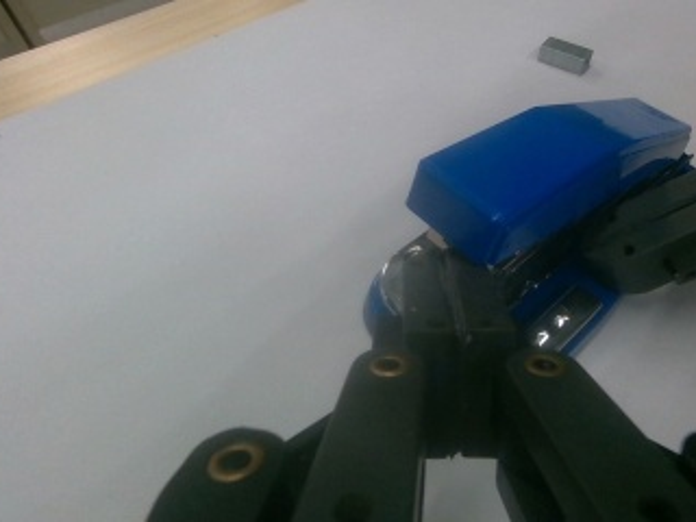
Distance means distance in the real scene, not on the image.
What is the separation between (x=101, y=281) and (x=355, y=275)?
8.4 centimetres

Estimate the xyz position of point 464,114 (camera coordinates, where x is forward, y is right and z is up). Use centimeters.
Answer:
(20.9, 5.3, 6.6)

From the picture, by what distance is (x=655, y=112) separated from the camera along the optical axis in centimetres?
14.1

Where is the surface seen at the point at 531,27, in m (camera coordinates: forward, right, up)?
(0.254, 0.103, 0.131)

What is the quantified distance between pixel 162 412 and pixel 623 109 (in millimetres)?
155

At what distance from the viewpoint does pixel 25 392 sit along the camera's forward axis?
0.465 feet

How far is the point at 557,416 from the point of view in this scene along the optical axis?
0.055 m

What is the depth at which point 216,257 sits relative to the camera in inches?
6.58

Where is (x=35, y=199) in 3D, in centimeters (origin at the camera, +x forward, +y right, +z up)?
(18.9, -11.7, 2.3)

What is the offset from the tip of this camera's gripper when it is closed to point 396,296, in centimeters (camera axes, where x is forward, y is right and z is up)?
(0.8, -0.8, -0.2)

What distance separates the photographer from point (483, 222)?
84 millimetres

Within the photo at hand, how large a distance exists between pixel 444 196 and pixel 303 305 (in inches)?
3.00

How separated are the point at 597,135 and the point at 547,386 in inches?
2.61

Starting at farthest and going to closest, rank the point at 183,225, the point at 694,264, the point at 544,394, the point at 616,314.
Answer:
the point at 183,225
the point at 616,314
the point at 694,264
the point at 544,394

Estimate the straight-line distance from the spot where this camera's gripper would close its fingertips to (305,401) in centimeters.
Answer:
5.0

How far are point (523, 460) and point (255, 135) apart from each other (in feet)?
0.578

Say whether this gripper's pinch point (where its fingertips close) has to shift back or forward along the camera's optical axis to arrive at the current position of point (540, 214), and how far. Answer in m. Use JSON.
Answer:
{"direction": "back", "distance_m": 0.024}

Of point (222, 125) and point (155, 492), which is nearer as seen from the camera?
point (155, 492)

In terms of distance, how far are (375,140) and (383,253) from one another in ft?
0.201

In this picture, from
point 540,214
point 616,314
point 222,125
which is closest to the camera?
point 540,214

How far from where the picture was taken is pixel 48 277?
0.166m

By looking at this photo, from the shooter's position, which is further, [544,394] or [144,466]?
[144,466]

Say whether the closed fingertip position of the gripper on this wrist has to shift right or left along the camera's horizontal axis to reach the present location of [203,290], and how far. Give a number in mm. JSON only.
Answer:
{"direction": "left", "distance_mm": 67}

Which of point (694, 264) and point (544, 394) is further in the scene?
point (694, 264)

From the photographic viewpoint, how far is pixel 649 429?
121 millimetres

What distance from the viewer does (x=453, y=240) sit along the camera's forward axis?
9.2cm

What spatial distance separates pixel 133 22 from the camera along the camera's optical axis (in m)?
0.317
